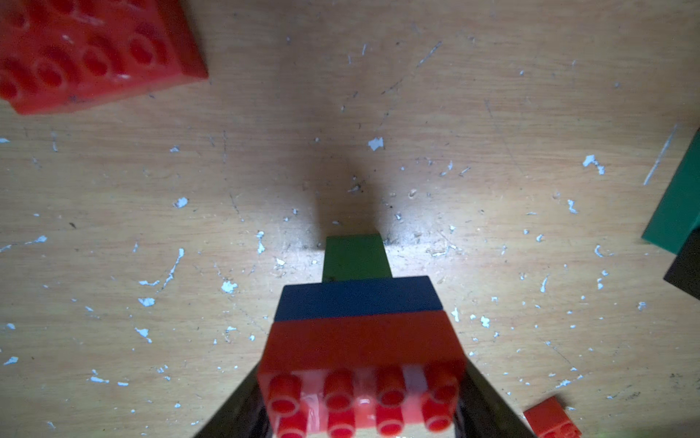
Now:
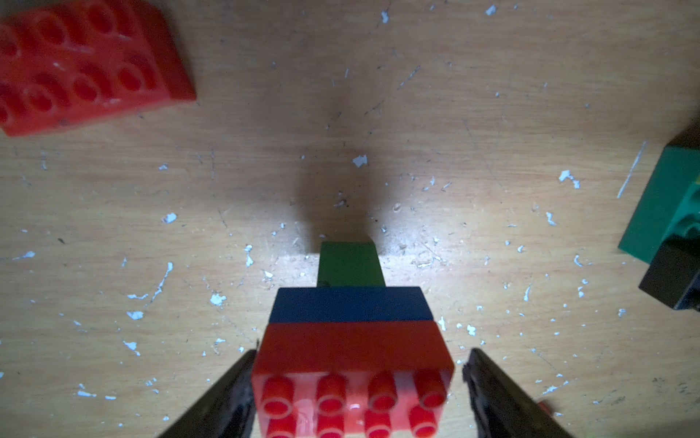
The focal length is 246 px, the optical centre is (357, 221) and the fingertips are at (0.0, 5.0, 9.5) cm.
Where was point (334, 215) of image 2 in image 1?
[347, 201]
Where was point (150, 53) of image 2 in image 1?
[161, 25]
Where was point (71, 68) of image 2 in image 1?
[80, 40]
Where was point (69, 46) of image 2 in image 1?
[78, 16]
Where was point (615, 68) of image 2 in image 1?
[648, 44]
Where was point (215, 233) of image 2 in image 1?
[227, 218]
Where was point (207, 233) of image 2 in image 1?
[219, 218]
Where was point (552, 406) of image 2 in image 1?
[564, 401]
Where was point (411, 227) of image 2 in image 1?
[426, 215]
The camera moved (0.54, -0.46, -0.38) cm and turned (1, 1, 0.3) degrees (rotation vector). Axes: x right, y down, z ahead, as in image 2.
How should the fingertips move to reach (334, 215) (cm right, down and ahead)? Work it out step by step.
Same point in image 1: (347, 201)
Lens distortion: small, but non-square pixels can throw off triangulation
Depth ≈ 13.3 cm
Right of the camera = (x - centre x) × depth / focal length = (334 - 357) × 13.3 / 246 = -1.2 cm
Down from the camera = (y - centre y) × depth / focal length = (215 - 221) × 13.3 / 246 = -0.3 cm
From the fingertips = (right, down, depth) - fingertips = (-1.2, -0.3, 13.3) - (0.0, 5.0, 9.5) = (-1.2, -5.3, 3.8) cm
Between the fingers? no
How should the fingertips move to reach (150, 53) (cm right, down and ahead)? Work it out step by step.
Same point in image 1: (161, 25)
Lens distortion: small
Without the rotation = (161, 25) rotated by (-1, -1, -0.3) degrees = (156, 30)
Parallax in y = 30 - 53 = -23 px
Pixels from centre = 30 - 221 = -191 px
Depth = (focal length × move down - pixels from centre × move ahead) / parallax = (246 × (-0.46) - (-191) × (-0.38)) / (-23) = (-113.16 - 72.58) / (-23) = -185.74 / (-23) = 8.1 cm
Right of the camera ≈ -6.9 cm
Down from the camera ≈ -5.2 cm
From the fingertips = (right, down, depth) - fingertips = (-6.9, -5.2, 8.1) - (0.0, 5.0, 9.5) = (-6.9, -10.2, -1.4) cm
Between the fingers? no
